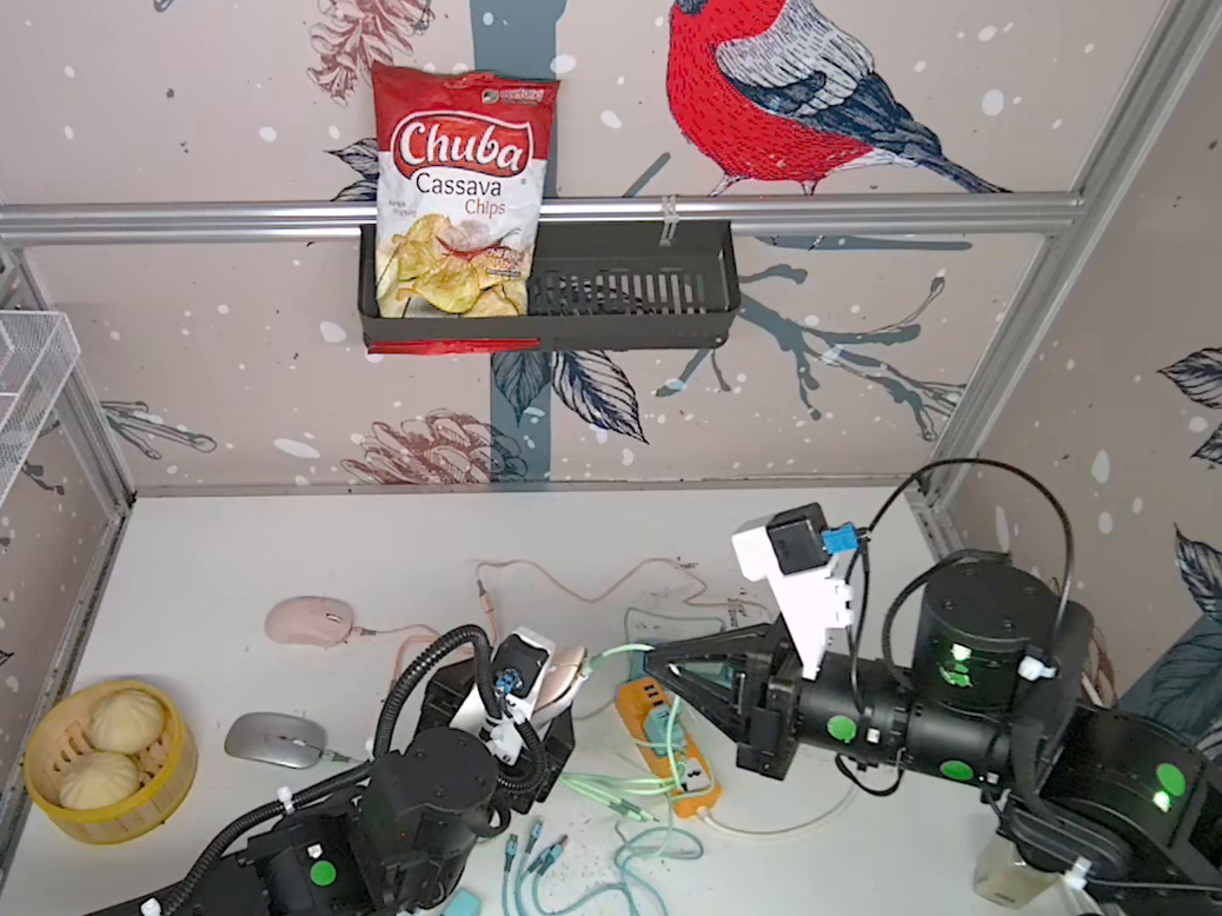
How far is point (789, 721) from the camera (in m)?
0.468
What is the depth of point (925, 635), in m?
0.424
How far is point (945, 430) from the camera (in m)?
1.203
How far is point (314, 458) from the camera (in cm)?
124.2
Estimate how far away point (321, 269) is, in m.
1.024
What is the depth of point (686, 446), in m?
1.224
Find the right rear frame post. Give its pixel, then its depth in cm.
(975, 400), 114.3 cm
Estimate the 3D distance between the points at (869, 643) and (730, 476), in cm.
33.4
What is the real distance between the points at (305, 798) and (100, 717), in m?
0.473
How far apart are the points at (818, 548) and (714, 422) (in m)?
0.774
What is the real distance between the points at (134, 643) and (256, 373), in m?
0.386
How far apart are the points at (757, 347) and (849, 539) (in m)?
0.717
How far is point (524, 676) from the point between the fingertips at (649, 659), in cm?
8.2
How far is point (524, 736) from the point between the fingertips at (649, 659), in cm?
9.5
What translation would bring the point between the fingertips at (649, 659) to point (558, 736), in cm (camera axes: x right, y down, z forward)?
-5.4, 6.2, 5.8
